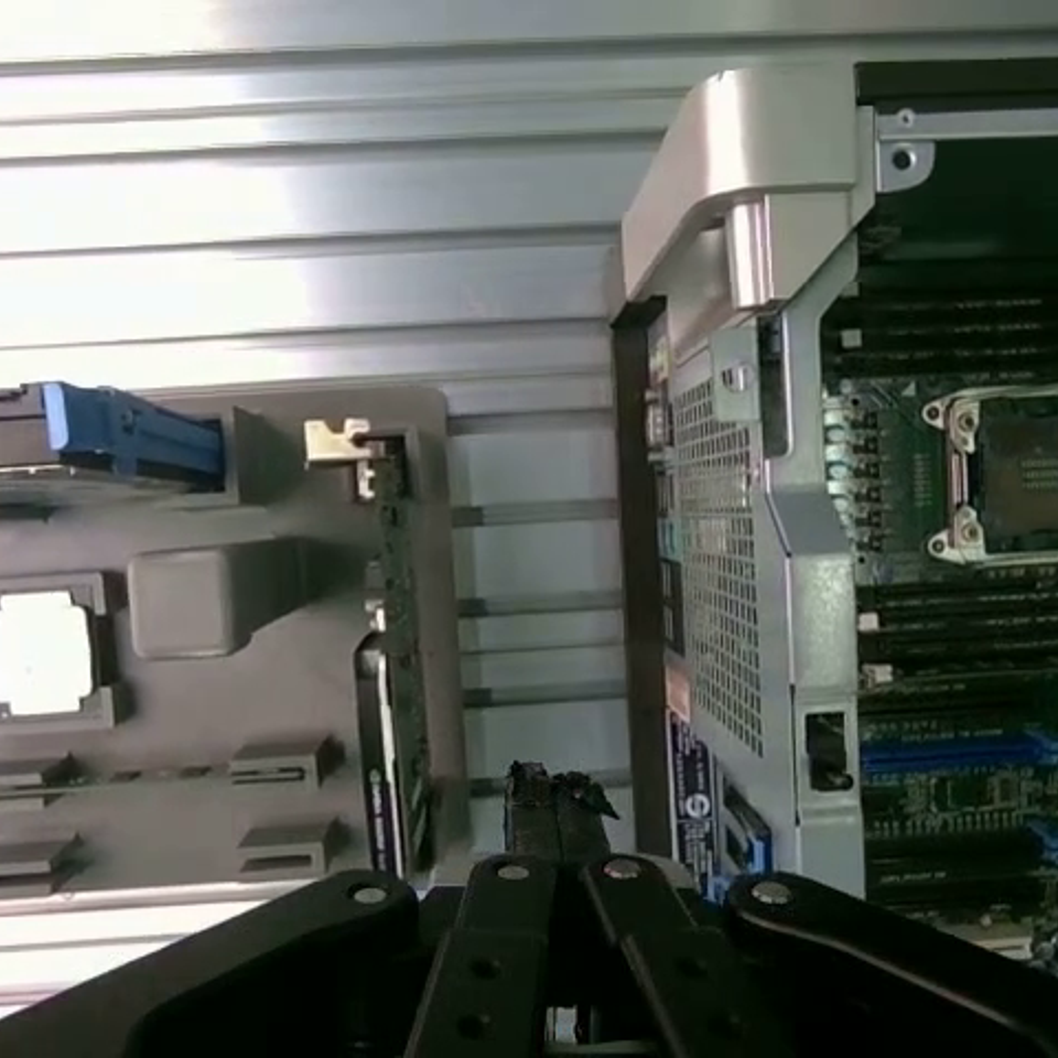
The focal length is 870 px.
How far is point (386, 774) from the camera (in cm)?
30.0
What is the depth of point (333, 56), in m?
0.370
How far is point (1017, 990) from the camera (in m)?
0.083
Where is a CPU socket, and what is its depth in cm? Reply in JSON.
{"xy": [1045, 457], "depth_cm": 36.4}
